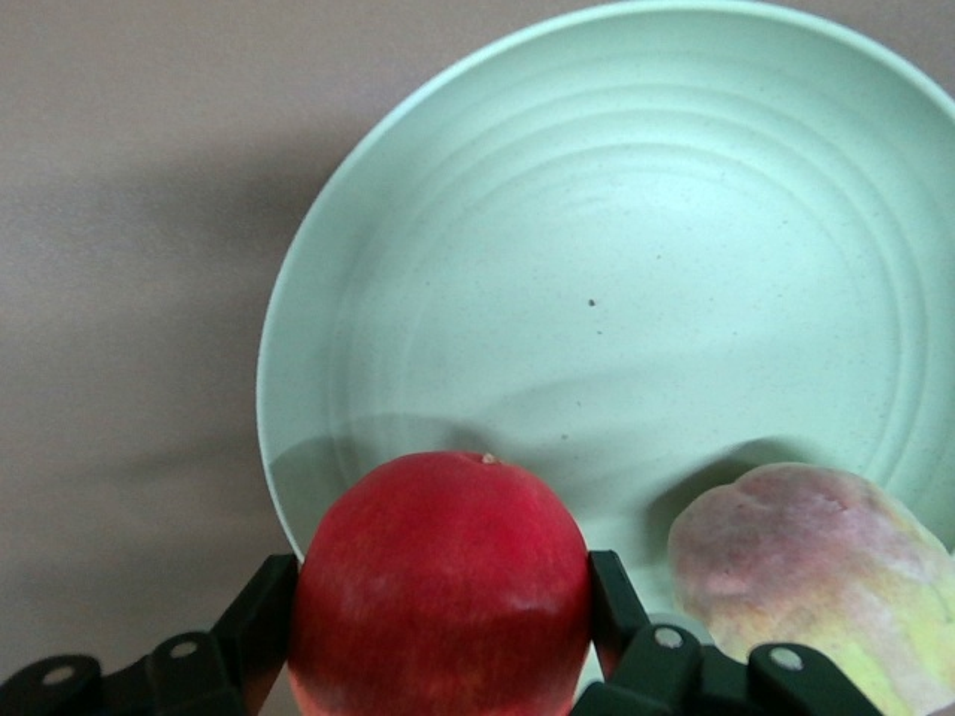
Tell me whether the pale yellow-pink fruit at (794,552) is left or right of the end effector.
right
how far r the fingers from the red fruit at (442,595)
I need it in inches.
1.8 in
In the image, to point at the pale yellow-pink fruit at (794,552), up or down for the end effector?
up
